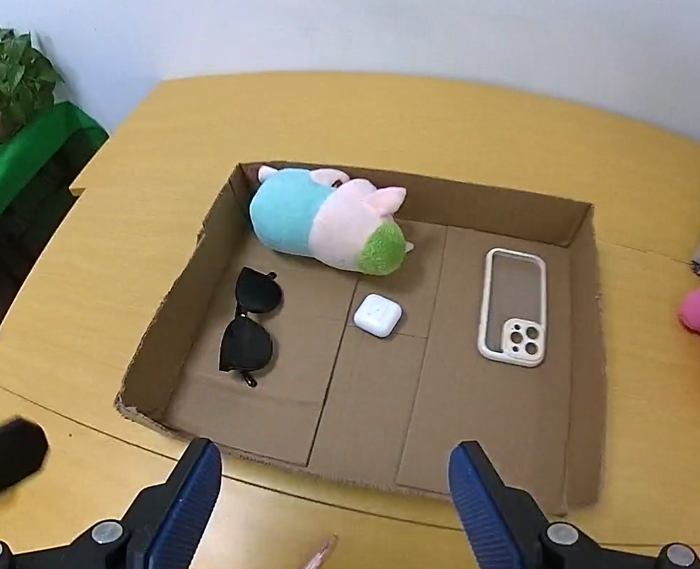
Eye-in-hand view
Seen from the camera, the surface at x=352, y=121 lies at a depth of 72.5 cm.
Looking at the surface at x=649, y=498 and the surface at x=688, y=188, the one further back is the surface at x=688, y=188.
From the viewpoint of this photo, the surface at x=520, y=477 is 38.0 cm away.
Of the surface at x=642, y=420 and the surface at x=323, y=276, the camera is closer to the surface at x=642, y=420.
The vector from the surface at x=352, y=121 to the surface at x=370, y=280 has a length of 34.6 cm.
